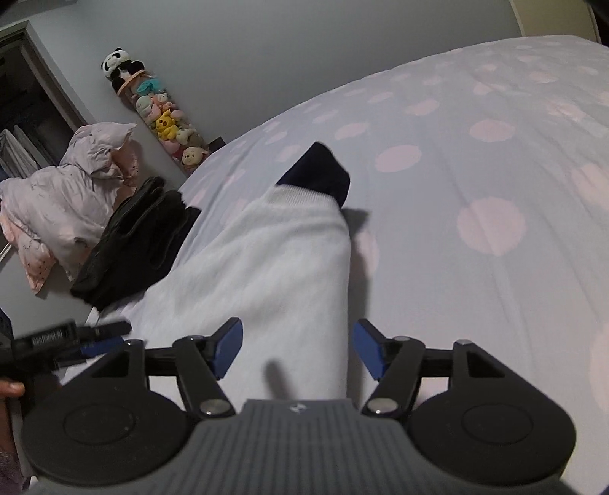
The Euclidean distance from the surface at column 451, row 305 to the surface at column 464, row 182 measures 5 in.
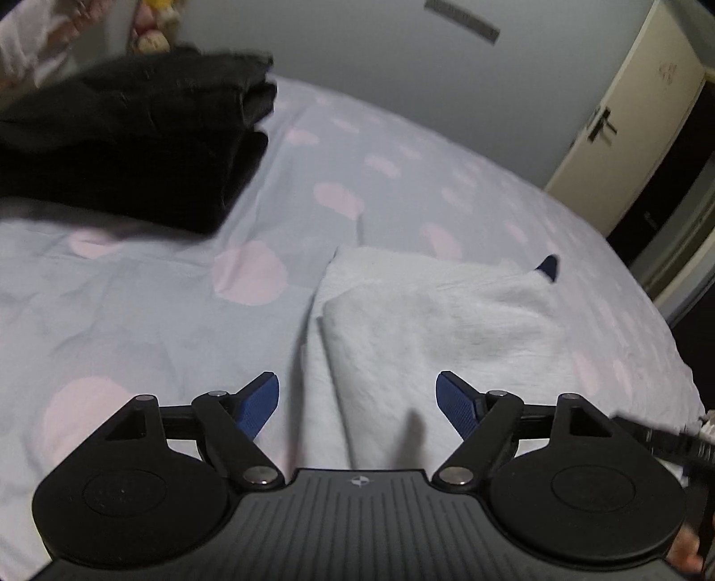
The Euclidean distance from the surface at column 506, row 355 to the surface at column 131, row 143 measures 13 in.
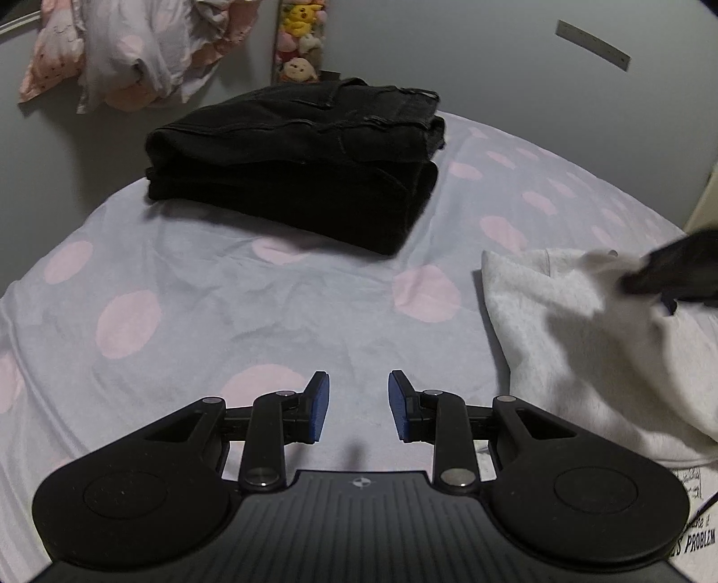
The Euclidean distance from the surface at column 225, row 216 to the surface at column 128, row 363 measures 8 in.
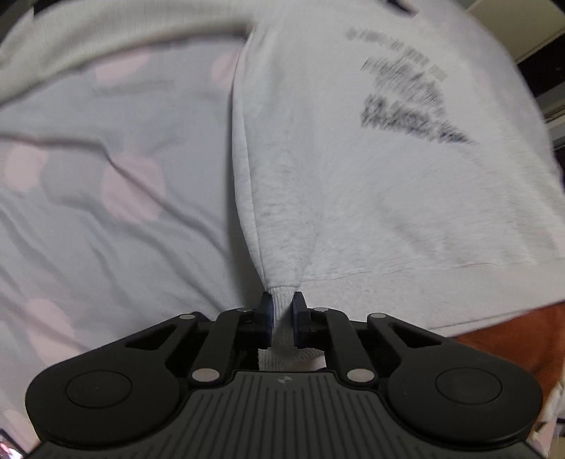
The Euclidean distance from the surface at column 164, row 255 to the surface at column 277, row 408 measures 6 in.
